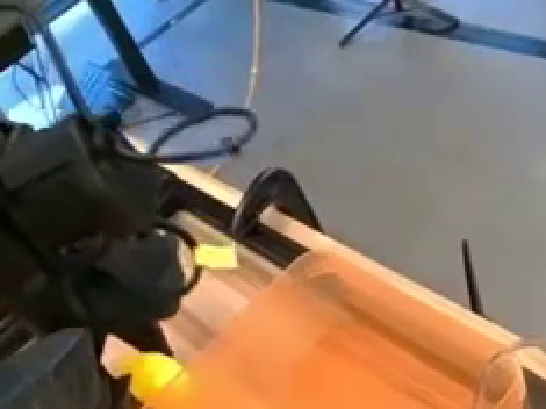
the spot at <484, 145> depth estimate:
1.95 m
the spot at <289, 91>-the spot at <26, 212> closer to camera:
the spot at <26, 212>
depth of the spot at <175, 80>:
2.86 m
